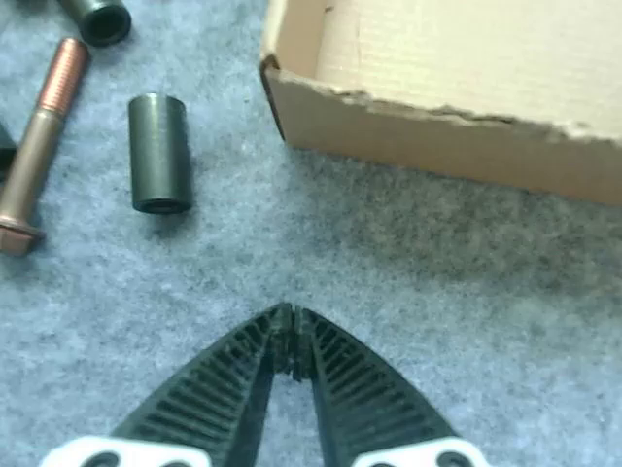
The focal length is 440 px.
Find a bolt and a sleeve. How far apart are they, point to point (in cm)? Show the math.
Bolt: pixel (39, 136), depth ≈ 14.1 cm
Sleeve: pixel (160, 150), depth ≈ 13.3 cm
Offset across the image ≈ 4.2 cm
Depth offset = 14.1 − 13.3 = 0.8 cm
Distance = √(offset across the image² + depth offset²) = √(4.2² + 0.8²) = 4.3 cm
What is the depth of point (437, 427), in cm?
8.3
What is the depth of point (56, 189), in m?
0.15
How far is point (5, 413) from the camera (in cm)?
13.6
